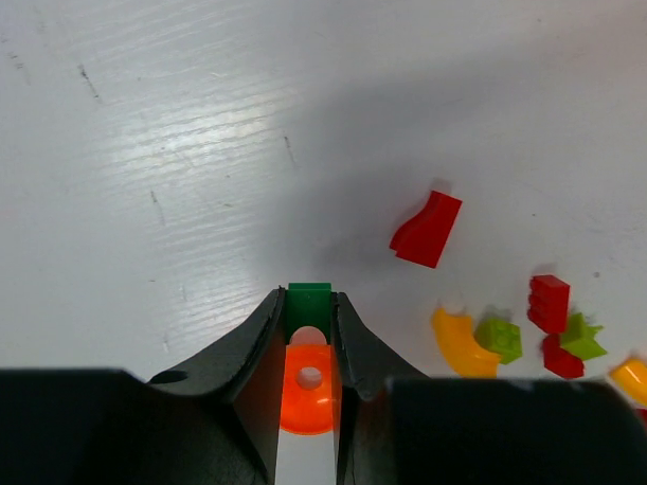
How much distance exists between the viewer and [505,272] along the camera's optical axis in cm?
20.0

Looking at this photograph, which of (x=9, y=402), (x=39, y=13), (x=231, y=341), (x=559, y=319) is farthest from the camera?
(x=559, y=319)

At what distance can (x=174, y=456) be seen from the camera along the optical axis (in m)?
0.032

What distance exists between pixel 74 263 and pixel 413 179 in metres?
0.159

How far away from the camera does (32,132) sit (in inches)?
6.85

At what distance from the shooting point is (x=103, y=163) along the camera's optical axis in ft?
0.586

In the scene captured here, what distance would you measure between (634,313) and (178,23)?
255 millimetres

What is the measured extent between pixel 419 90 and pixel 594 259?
0.120 m

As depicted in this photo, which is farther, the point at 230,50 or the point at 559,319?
the point at 559,319

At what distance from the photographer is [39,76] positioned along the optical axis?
0.169m

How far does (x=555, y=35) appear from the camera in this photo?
175mm

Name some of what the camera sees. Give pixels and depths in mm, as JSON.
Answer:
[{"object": "green brick", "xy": [308, 302], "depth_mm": 134}, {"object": "red brick", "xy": [427, 229], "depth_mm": 180}]

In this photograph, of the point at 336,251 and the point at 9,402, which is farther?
the point at 336,251

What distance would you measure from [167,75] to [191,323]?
0.111 meters

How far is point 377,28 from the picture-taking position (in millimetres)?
171

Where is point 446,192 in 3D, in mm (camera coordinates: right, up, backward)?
(56, 23, -189)

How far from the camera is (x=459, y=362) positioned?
0.190m

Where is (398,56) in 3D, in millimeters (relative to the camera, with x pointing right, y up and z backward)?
(32, 78, -174)
